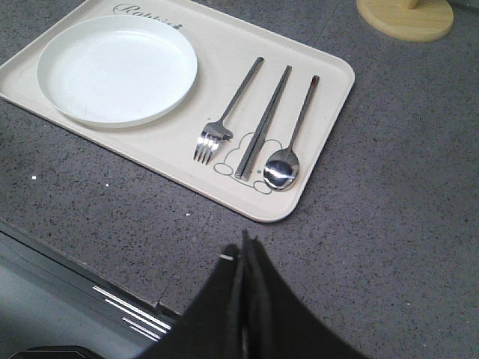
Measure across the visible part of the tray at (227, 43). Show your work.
Real size ≈ 37.5 cm
Edges: (53, 26), (320, 150)
Size in the image = √((320 − 53)² + (150 − 26)²) = 294 px
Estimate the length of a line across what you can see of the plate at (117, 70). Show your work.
Real size ≈ 18.4 cm
Edges: (37, 71), (196, 71)
Size in the image = 196 − 37 = 159 px
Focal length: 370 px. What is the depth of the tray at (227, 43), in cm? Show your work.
Distance = focal length × real size / size in the image = 370 × 37.5 / 294 = 47.2 cm
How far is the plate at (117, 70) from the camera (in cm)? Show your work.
Distance = focal length × real size / size in the image = 370 × 18.4 / 159 = 42.8 cm
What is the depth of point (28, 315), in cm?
103.0
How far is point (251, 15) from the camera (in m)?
0.542
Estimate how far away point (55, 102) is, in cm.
41.4
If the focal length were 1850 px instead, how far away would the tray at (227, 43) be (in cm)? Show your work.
Distance = focal length × real size / size in the image = 1850 × 37.5 / 294 = 236.0 cm
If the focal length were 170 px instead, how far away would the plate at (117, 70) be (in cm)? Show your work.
Distance = focal length × real size / size in the image = 170 × 18.4 / 159 = 19.7 cm
